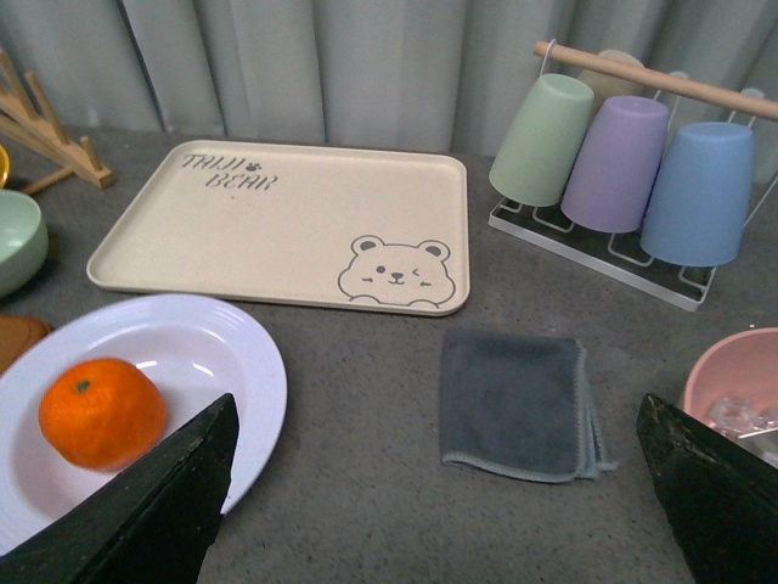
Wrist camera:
### If this photo were placed immediately to the left of another photo, would the orange at (101, 414) be closer to the join than to this photo's outer edge? Format: JSON
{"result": "no"}

### Which sideways error, right or left from the camera's view, does the gripper have when the orange at (101, 414) is the reference? Format: JSON
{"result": "right"}

